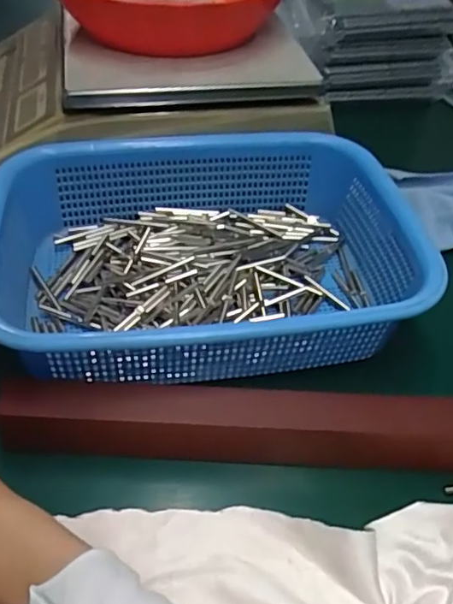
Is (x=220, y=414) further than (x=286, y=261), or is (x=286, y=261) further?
(x=286, y=261)

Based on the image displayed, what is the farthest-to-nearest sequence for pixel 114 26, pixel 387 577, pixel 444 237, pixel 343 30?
pixel 343 30
pixel 444 237
pixel 114 26
pixel 387 577

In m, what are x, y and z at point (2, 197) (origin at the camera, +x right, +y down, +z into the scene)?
(-0.172, -0.081, 0.420)

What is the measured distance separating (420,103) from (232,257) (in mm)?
379

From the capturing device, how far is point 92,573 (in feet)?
0.658

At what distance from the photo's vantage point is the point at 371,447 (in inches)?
12.08

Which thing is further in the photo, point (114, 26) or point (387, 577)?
point (114, 26)

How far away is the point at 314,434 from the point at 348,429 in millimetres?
18

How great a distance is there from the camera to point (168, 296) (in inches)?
15.14

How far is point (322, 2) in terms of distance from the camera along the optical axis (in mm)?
579

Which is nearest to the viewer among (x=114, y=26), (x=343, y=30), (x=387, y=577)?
(x=387, y=577)

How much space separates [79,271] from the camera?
1.348 feet

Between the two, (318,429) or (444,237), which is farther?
(444,237)

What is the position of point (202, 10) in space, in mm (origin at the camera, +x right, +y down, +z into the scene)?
(-18, -213, 402)

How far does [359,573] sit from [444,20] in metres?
0.564

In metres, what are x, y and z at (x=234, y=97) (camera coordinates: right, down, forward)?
(0.006, -0.158, 0.425)

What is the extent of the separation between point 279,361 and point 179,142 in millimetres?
195

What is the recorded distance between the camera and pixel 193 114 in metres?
0.426

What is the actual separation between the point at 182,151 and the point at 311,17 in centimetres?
26.8

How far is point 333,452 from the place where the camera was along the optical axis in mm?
311

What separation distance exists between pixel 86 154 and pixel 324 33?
1.007 ft

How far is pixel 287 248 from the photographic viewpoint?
17.15 inches

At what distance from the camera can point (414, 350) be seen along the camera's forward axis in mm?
475
